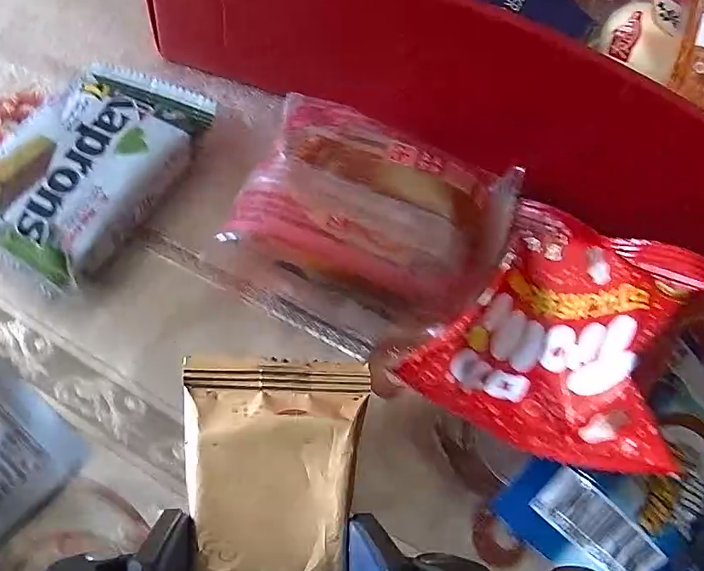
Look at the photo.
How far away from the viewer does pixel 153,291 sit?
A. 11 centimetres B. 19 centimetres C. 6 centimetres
B
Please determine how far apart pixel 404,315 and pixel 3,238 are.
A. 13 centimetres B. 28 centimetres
A
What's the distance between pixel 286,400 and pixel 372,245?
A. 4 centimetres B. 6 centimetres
B
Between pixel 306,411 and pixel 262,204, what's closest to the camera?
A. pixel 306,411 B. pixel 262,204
A
